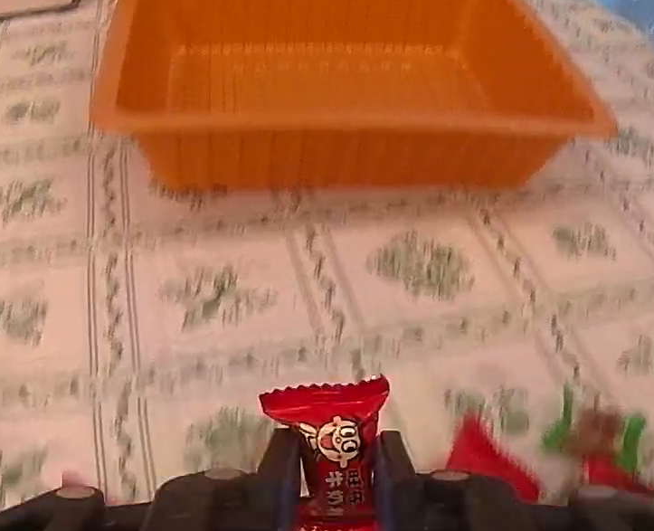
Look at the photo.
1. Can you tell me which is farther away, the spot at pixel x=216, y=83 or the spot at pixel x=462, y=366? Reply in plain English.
Between the spot at pixel x=216, y=83 and the spot at pixel x=462, y=366, the greater distance from the camera belongs to the spot at pixel x=216, y=83.
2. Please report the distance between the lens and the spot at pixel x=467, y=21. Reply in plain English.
The depth of the spot at pixel x=467, y=21 is 48.1 cm.
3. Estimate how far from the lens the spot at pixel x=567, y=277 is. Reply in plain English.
The distance between the lens and the spot at pixel x=567, y=277 is 34.5 cm.
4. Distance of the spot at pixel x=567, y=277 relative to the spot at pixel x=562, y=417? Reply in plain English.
Going straight from the spot at pixel x=562, y=417 to the spot at pixel x=567, y=277 covers 10.1 cm.
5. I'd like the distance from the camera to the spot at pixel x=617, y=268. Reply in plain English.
The spot at pixel x=617, y=268 appears at a camera distance of 35.2 cm.
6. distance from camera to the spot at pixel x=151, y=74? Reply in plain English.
Relative to the camera, the spot at pixel x=151, y=74 sits at a depth of 39.5 cm.
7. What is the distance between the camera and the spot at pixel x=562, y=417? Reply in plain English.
In camera coordinates, the spot at pixel x=562, y=417 has a depth of 26.7 cm.
